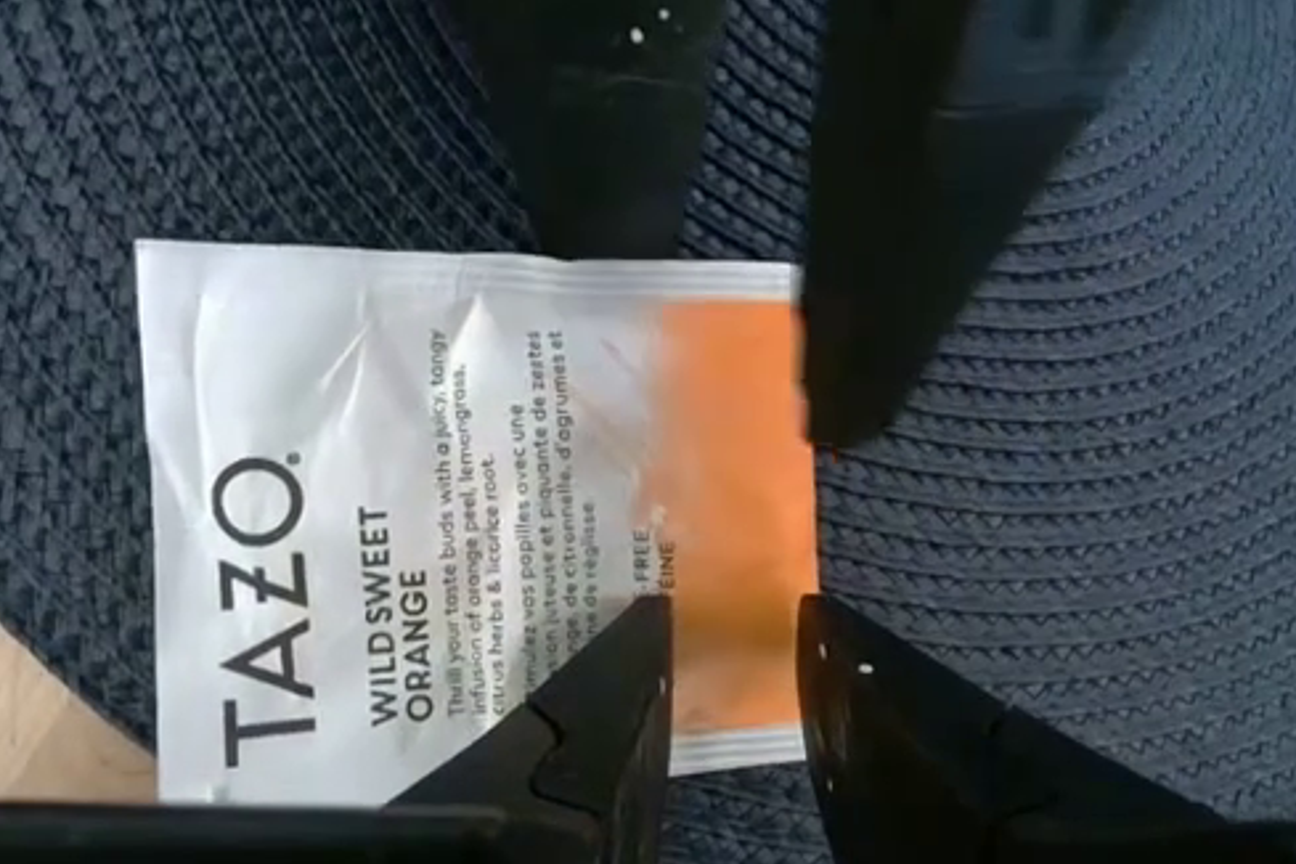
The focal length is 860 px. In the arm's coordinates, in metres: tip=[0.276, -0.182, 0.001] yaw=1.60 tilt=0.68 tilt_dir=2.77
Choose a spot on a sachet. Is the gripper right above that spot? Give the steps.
Sachet: at (475, 502)
Going straight down, the gripper lands at: (694, 636)
Gap right in the picture ~ -0.030 m
Gap up in the picture ~ 0.016 m
Picture right, in the arm's axes = (cos(yaw), sin(yaw)) = (cos(1.60), sin(1.60)) = (-0.029, 1.000)
Picture up, in the arm's axes = (-sin(yaw), cos(yaw)) = (-1.000, -0.029)
Move = gap right * picture right + gap up * picture up = -0.030 * (-0.029, 1.000) + 0.016 * (-1.000, -0.029) = (-0.015, -0.030) m
New position = tip + move = (0.276, -0.182) + (-0.015, -0.030) = (0.261, -0.212) m
Length of the move = sqrt((-0.015)**2 + (-0.030)**2) = 0.034 m
Lined up (within 0.02 m)? 0.034 >= 0.02, so no
